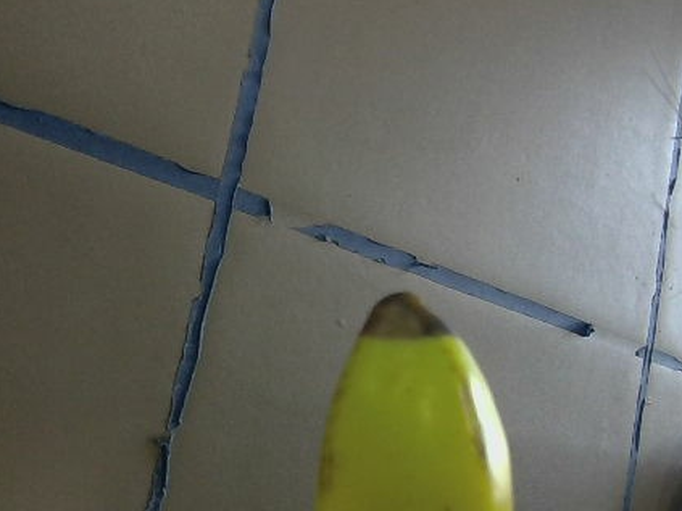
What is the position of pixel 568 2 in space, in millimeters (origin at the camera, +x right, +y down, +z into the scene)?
(150, -168, 506)

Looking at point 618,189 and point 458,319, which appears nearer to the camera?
point 458,319

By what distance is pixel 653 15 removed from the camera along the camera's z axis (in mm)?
584

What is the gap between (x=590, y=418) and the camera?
1.724 feet

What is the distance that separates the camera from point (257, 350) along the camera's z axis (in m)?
0.340

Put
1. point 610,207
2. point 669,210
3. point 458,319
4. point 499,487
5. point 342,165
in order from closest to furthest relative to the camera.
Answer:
1. point 499,487
2. point 342,165
3. point 458,319
4. point 610,207
5. point 669,210

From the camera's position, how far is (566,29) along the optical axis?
0.505 meters

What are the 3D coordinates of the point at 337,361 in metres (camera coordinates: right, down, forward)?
(-0.002, 0.053, 0.372)

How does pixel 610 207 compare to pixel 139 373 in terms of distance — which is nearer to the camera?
pixel 139 373

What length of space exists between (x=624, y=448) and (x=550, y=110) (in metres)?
0.258

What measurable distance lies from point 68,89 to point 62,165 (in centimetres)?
2.9

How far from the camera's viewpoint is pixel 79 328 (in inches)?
11.25

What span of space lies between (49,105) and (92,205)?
0.131 feet

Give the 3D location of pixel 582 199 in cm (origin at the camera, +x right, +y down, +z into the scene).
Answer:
(16.5, -3.8, 51.9)

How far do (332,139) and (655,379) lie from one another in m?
0.364

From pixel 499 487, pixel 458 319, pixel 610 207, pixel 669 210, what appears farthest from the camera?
pixel 669 210

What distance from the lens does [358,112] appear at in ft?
1.254

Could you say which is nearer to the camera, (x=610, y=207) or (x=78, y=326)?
(x=78, y=326)

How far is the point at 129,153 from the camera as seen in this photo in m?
0.300

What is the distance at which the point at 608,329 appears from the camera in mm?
542

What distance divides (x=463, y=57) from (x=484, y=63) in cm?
1.9

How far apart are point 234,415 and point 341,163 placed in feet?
0.436

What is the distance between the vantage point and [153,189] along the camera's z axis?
0.307 m
